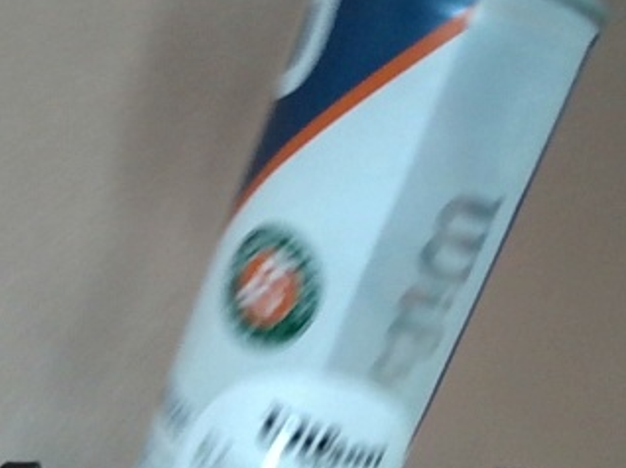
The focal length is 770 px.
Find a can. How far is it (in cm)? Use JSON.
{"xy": [439, 48], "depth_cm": 16.8}
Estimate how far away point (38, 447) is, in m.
0.261
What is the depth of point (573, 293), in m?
0.267
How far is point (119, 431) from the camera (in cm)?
26.3
